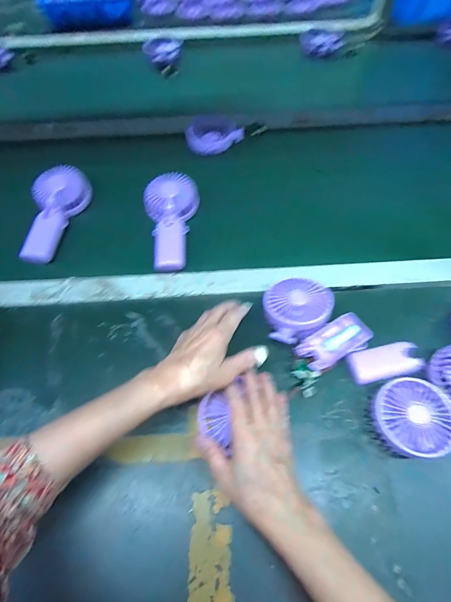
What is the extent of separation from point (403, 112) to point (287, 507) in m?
0.82

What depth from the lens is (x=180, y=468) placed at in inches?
15.44

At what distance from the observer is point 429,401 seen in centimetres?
38.2

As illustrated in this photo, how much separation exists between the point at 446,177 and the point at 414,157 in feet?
0.26

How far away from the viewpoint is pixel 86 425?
30.8 cm

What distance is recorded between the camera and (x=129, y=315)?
19.44 inches

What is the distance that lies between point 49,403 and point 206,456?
230mm

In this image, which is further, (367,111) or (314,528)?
(367,111)

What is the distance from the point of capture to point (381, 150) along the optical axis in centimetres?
74.1

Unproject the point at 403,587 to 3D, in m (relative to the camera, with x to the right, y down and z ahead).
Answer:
(0.183, 0.294, 0.334)

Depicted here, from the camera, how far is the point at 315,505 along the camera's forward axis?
14.61 inches

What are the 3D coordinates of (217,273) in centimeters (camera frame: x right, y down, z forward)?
(-1.2, -4.3, 51.9)

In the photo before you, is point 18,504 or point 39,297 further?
point 39,297

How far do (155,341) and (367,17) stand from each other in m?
1.11

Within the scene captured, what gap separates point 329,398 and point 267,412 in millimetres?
119

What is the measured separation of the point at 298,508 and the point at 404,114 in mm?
809

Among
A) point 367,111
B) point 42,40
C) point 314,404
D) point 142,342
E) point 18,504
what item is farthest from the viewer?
point 42,40

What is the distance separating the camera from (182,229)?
0.55 m

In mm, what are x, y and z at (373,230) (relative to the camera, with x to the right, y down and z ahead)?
(355, -169, 778)

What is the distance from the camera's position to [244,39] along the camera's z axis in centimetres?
91.0

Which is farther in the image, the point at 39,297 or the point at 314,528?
the point at 39,297

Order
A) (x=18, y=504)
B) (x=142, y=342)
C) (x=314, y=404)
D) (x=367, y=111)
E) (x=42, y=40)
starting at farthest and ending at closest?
(x=42, y=40)
(x=367, y=111)
(x=142, y=342)
(x=314, y=404)
(x=18, y=504)

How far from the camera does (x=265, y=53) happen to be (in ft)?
2.96
